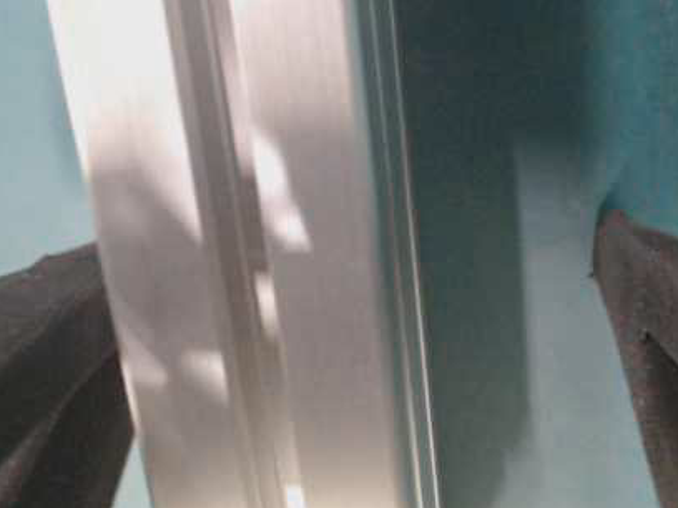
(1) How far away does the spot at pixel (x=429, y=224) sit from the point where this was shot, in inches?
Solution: approx. 6.7 in
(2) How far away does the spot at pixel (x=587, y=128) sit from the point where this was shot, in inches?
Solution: approx. 6.1 in
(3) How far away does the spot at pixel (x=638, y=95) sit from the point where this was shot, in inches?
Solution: approx. 6.0 in
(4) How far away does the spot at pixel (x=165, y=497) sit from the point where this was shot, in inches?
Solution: approx. 4.8 in
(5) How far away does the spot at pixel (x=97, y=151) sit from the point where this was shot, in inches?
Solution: approx. 3.6 in
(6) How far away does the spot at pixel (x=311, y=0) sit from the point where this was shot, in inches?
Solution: approx. 3.9 in
